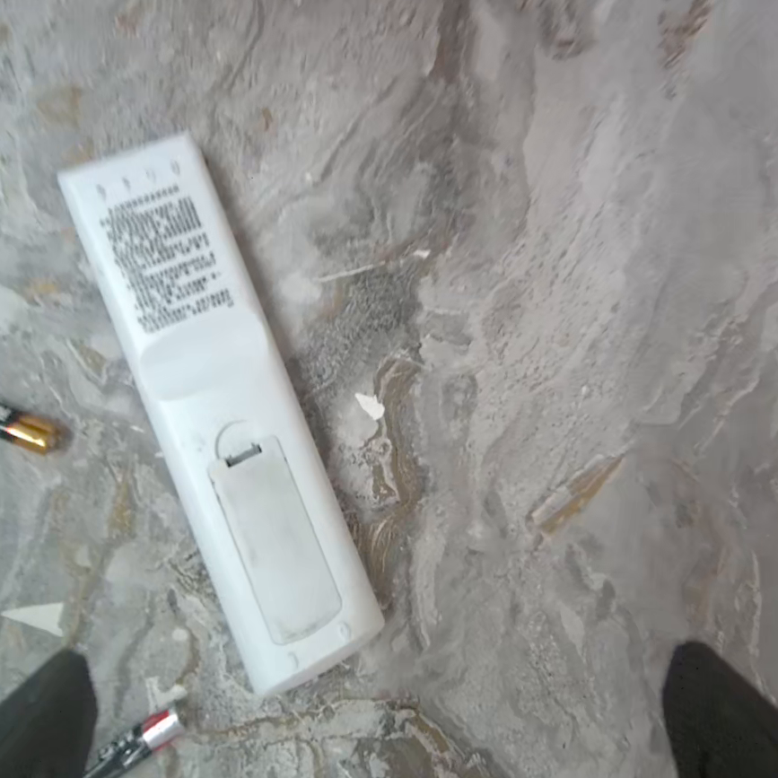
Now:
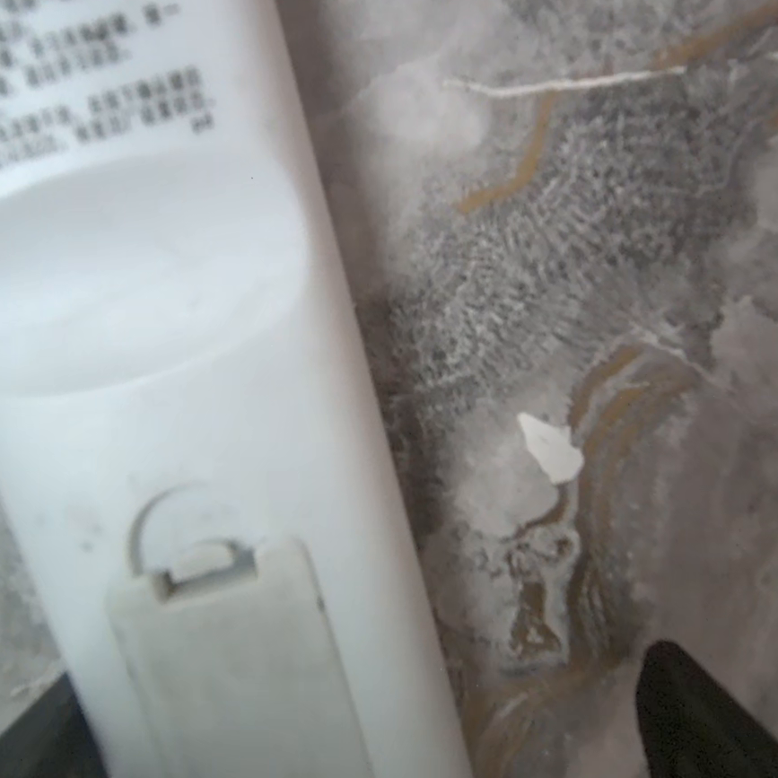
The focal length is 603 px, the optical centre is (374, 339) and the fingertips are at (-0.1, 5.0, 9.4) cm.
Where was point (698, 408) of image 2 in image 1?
[422, 379]
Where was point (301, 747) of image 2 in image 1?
[284, 517]
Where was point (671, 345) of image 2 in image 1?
[406, 356]
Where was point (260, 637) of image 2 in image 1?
[265, 474]
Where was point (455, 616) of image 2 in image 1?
[347, 487]
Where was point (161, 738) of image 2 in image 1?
[231, 524]
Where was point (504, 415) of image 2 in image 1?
[349, 395]
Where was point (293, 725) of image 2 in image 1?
[288, 502]
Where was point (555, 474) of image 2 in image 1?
[374, 416]
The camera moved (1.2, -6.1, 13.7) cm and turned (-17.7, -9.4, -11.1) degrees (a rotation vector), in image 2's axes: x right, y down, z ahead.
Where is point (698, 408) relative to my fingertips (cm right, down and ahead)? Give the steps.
In image 1: (422, 379)
Lens distortion: small
Corrected for the turn = (422, 379) rotated by (17.7, 9.4, 11.1) degrees = (536, 208)
Shift in y = 208 - 408 = -200 px
Pixels from centre = 208 - 339 = -131 px
Depth = (focal length * move down - pixels from centre * move ahead) / shift = (603 * (-6.1) - (-131) * 13.7) / (-200) = (-3678.3 - (-1794.7)) / (-200) = -1883.6 / (-200) = 9.4 cm
Right of the camera = (x - centre x) * depth / focal length = (698 - 374) * 9.4 / 603 = 5.1 cm
Down from the camera = (y - centre y) * depth / focal length = (408 - 339) * 9.4 / 603 = 1.1 cm
Offset = (right, down, depth) - fingertips = (5.1, 1.1, 9.4) - (-0.1, 5.0, 9.4) = (5.2, -3.9, 0.0) cm
Would the fingertips close on that exact spot? no
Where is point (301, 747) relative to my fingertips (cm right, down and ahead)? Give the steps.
In image 1: (284, 517)
Lens distortion: small
Corrected for the turn = (284, 517) rotated by (17.7, 9.4, 11.1) degrees = (372, 315)
Shift in y = 315 - 747 = -432 px
Pixels from centre = 315 - 339 = -24 px
Depth = (focal length * move down - pixels from centre * move ahead) / shift = (603 * (-6.1) - (-24) * 13.7) / (-432) = (-3678.3 - (-328.8)) / (-432) = -3349.5 / (-432) = 7.8 cm
Right of the camera: about -0.9 cm
Down from the camera: about 4.9 cm
Offset = (right, down, depth) - fingertips = (-0.9, 4.9, 7.8) - (-0.1, 5.0, 9.4) = (-0.8, -0.1, -1.6) cm
Would the fingertips close on that exact spot? yes
